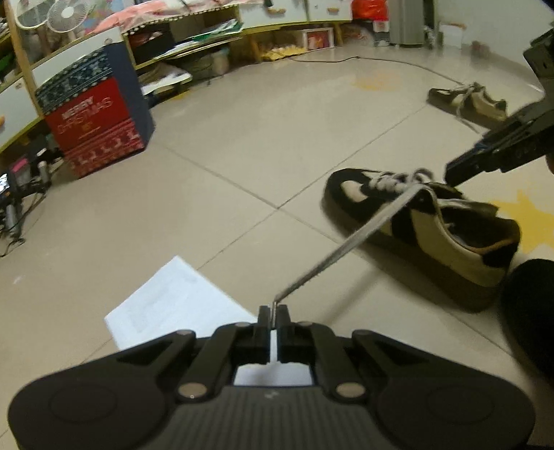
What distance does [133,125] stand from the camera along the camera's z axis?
55.3 cm

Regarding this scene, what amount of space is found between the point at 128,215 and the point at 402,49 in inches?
82.27

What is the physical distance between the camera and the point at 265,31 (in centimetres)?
121.9

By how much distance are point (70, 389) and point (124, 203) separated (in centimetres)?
46.8

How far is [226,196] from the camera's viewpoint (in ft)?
1.317

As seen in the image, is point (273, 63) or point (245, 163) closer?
point (245, 163)

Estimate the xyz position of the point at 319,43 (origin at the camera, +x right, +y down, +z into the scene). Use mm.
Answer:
(274, -1175, 1444)

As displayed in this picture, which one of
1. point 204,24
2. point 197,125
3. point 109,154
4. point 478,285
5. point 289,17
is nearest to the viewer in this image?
point 478,285

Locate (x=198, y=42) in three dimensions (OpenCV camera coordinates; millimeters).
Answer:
(-316, -770, 906)

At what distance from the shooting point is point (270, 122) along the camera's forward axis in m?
0.589

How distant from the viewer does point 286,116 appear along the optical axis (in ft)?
1.978

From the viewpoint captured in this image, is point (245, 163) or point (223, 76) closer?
point (245, 163)

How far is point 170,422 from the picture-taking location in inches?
1.61

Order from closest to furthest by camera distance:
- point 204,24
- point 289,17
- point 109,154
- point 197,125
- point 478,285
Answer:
1. point 478,285
2. point 109,154
3. point 197,125
4. point 204,24
5. point 289,17

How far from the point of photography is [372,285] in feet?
0.848

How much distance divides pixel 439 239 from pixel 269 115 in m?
0.524

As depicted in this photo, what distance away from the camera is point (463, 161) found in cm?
20.4

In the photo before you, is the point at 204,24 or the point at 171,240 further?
the point at 204,24

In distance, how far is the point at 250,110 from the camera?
674 millimetres

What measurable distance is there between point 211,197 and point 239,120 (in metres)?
0.310

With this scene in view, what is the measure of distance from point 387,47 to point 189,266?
2066 millimetres

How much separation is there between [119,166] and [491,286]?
732 mm

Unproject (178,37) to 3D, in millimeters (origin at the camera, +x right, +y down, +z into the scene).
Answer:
(-413, -822, 903)
